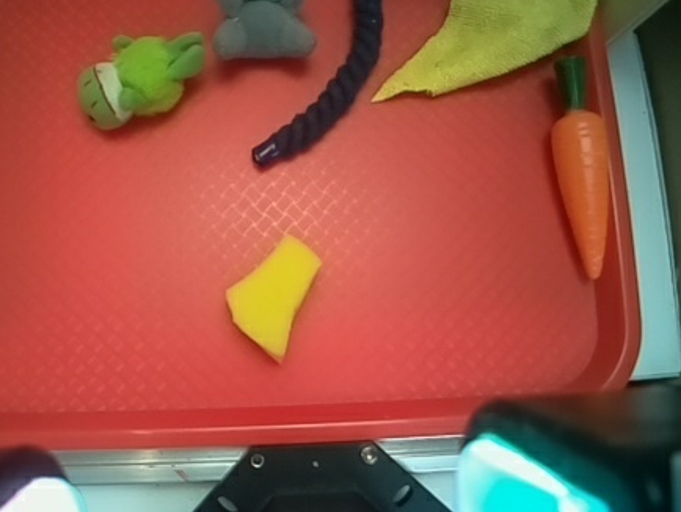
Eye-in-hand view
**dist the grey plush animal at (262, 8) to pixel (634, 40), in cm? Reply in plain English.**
Estimated: 25.2 cm.

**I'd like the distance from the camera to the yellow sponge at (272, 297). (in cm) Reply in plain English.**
I'd estimate 26.0 cm.

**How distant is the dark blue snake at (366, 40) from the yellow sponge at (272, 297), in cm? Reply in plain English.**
It comes to 16.0 cm.

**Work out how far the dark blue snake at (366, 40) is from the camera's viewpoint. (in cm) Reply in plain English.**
Around 30.7 cm.

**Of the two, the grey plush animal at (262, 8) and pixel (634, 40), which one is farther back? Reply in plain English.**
It's pixel (634, 40).

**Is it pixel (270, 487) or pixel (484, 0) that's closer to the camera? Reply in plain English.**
Pixel (270, 487) is the nearer one.

